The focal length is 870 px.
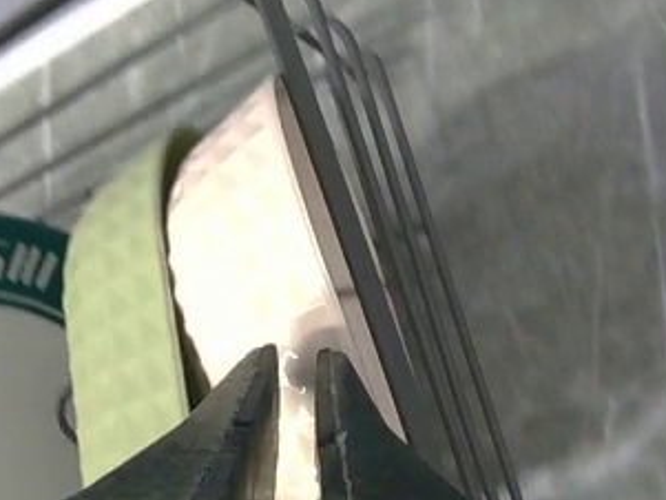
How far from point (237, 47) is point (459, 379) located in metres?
0.152

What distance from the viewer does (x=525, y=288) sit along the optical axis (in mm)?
287

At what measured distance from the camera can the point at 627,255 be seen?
0.888 feet

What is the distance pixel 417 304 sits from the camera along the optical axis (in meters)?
0.305

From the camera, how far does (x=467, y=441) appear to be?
0.975 ft

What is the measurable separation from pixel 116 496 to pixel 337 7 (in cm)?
25.9

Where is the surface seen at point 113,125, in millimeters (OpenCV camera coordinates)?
(-94, -53, 373)

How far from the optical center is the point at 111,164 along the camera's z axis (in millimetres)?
374

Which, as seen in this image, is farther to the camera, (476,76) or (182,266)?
(476,76)

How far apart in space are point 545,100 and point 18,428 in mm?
197

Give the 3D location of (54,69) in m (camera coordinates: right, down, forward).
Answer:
(-0.125, -0.081, 0.389)

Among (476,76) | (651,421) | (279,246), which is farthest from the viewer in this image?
(476,76)

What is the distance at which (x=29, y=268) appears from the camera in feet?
0.924

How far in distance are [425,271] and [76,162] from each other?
17.3 centimetres

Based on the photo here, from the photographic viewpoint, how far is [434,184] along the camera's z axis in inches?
11.87

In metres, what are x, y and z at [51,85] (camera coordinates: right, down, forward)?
(-0.126, -0.074, 0.391)

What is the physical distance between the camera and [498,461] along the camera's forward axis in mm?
294

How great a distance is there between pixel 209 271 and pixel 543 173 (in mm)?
138

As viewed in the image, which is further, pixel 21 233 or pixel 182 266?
pixel 21 233

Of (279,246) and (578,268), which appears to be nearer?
(279,246)

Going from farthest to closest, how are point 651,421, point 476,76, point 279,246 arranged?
point 476,76 → point 651,421 → point 279,246

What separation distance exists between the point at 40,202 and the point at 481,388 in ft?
0.726

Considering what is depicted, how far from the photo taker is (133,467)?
0.305 ft
